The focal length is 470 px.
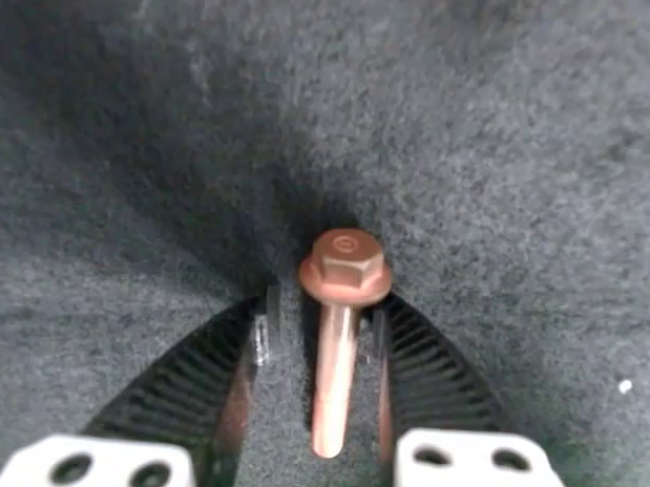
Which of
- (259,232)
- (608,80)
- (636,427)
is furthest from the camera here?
(636,427)

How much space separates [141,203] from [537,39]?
8.9 cm

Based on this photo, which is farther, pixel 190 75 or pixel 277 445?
pixel 277 445

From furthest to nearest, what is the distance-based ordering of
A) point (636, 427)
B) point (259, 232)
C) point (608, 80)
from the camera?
point (636, 427) → point (259, 232) → point (608, 80)

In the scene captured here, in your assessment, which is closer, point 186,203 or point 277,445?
point 186,203

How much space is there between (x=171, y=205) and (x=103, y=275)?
0.029m

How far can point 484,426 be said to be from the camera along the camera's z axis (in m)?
0.084

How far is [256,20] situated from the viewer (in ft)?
0.291

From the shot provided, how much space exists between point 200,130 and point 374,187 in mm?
39

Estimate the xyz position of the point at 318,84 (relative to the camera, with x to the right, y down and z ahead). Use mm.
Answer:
(-1, -32, 94)

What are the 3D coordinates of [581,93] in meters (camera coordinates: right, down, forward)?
(0.050, -0.029, 0.093)

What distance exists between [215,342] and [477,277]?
0.064m

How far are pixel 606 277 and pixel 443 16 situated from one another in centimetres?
7.3

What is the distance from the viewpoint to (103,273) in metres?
0.120

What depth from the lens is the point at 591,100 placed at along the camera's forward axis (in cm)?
9.3

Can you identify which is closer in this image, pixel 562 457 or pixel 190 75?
pixel 190 75

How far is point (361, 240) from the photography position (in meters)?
0.106

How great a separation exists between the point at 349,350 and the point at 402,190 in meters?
0.042

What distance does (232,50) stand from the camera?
9.2cm

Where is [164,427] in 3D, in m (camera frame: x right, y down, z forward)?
(-0.028, 0.032, 0.083)

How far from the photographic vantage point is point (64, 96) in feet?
0.319

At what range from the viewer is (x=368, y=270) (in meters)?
0.101

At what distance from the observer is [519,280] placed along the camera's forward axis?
0.380 ft
